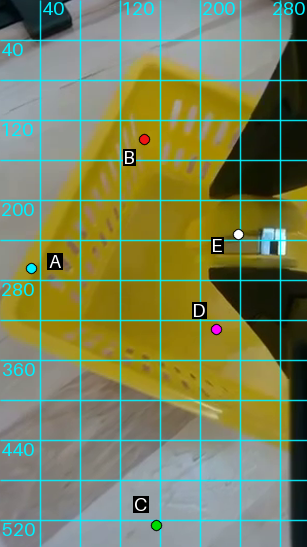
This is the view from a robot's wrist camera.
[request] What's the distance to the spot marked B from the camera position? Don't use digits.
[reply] fifteen centimetres
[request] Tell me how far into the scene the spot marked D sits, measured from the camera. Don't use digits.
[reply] sixteen centimetres
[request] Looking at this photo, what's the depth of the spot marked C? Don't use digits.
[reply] fourteen centimetres
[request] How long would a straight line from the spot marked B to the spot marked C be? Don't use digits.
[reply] sixteen centimetres
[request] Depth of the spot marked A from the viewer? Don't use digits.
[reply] ten centimetres
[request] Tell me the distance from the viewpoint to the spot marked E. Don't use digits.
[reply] nine centimetres
